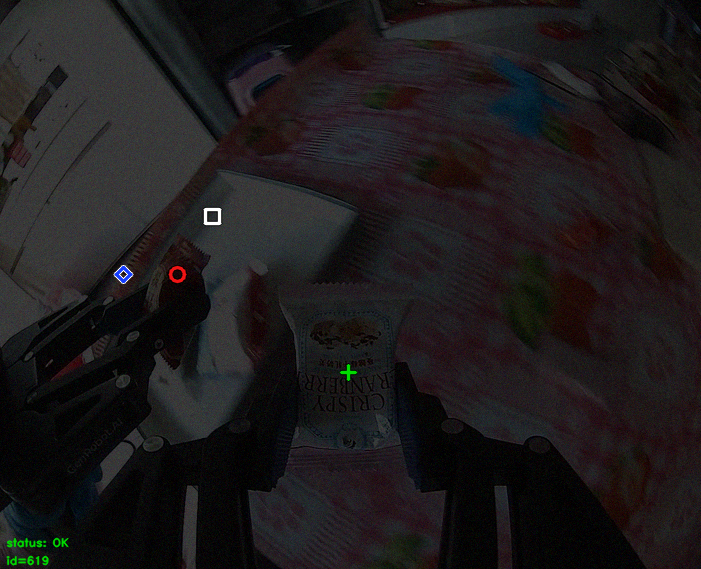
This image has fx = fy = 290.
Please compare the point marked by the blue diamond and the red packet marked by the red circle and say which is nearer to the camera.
the red packet marked by the red circle
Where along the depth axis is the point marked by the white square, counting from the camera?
317 mm
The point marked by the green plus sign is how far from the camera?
108 mm
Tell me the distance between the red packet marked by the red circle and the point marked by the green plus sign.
106 mm
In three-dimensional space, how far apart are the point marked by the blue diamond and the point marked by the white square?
128 mm
